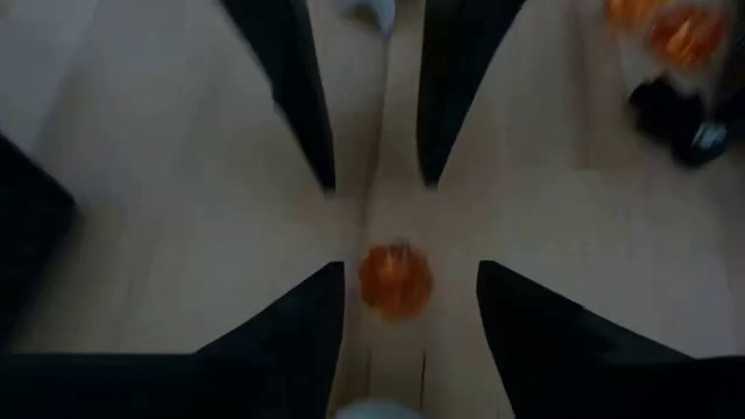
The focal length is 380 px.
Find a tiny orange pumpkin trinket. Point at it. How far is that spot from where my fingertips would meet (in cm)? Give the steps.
Where the fingertips would meet: at (414, 275), depth ~ 10.9 cm
Tiny orange pumpkin trinket: at (394, 268), depth ~ 11.3 cm
Ahead = object depth - fingertip depth = 11.3 - 10.9 = 0.4 cm
Right of the fingertips ~ -0.6 cm
Down from the fingertips ~ -0.1 cm
Total distance = sqrt(ahead**2 + right**2 + down**2) = sqrt(0.4**2 + (-0.6)**2 + (-0.1)**2) = 0.7 cm
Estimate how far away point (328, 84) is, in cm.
15.1
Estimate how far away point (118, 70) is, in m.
0.159
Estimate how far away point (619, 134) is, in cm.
13.7
